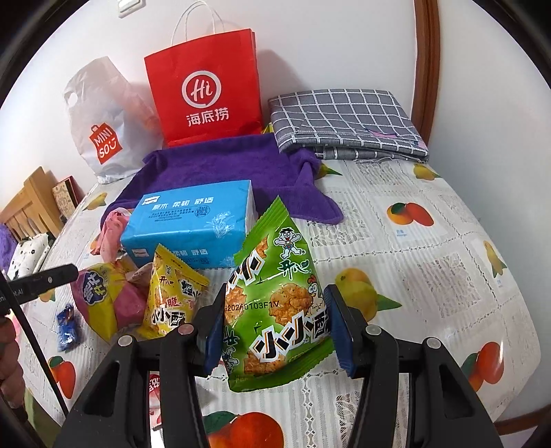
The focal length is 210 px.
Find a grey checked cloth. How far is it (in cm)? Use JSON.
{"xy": [343, 123], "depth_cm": 39.2}
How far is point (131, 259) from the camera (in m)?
0.213
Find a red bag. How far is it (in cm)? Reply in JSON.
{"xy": [205, 88], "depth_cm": 33.3}
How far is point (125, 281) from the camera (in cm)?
16.9
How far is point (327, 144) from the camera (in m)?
0.351
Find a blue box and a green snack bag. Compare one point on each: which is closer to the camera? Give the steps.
Blue box: at (203, 224), depth ≈ 19.6 cm
Green snack bag: at (276, 316), depth ≈ 8.7 cm
Compare the depths: 8.7 < 19.6
Closer: green snack bag
